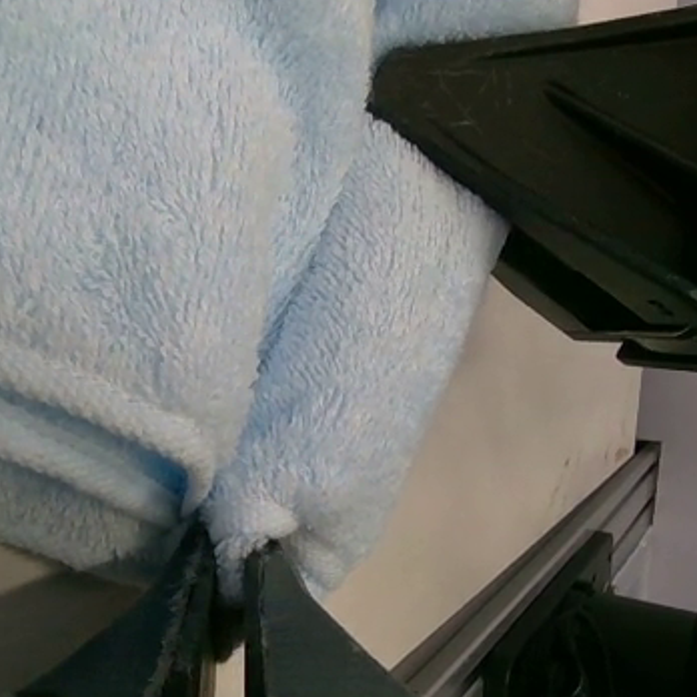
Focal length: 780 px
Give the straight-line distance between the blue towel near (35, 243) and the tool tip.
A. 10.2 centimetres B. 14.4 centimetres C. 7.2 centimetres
C
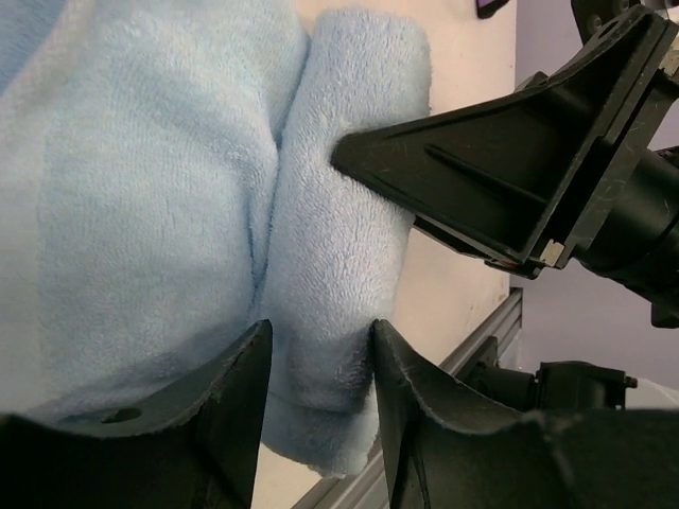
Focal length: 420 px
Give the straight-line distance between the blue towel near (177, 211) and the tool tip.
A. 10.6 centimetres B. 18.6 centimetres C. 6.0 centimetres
C
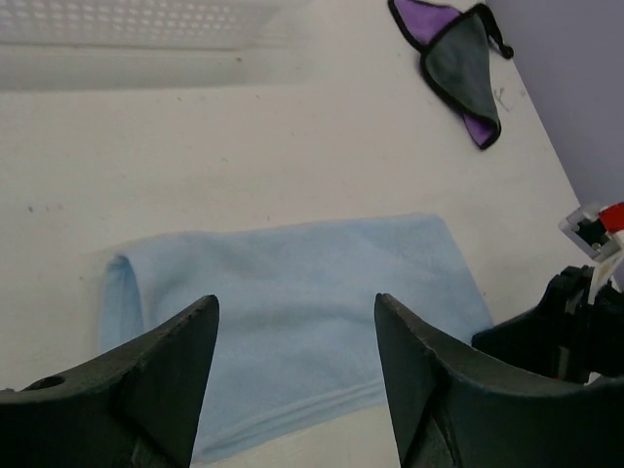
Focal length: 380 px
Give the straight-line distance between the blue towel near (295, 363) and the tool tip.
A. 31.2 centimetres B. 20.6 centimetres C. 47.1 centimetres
B
